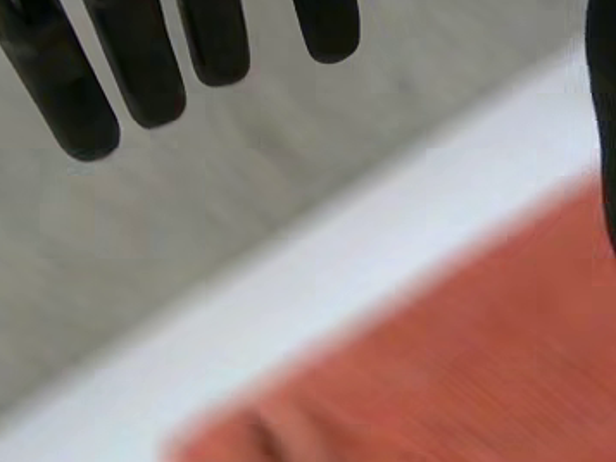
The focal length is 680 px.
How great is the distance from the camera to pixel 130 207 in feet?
2.120

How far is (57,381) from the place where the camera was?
0.594 m

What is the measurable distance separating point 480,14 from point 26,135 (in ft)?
1.908

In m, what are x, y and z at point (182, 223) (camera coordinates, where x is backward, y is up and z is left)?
(-0.677, 0.008, 0.125)

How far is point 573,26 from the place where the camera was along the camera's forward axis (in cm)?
97.1

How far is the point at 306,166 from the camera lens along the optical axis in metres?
0.749

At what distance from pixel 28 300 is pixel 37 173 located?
11.5 centimetres

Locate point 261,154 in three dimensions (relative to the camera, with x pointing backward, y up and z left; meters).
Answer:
(-0.715, 0.081, 0.049)

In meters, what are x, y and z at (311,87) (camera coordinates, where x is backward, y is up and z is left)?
(-0.741, 0.157, -0.004)

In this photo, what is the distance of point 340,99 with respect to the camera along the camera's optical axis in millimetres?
764

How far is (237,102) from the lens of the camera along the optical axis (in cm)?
69.2

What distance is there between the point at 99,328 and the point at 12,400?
9.7 centimetres

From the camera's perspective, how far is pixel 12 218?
1.943 feet

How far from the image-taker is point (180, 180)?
0.670m

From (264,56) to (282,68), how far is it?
0.024 meters

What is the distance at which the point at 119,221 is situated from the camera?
642mm
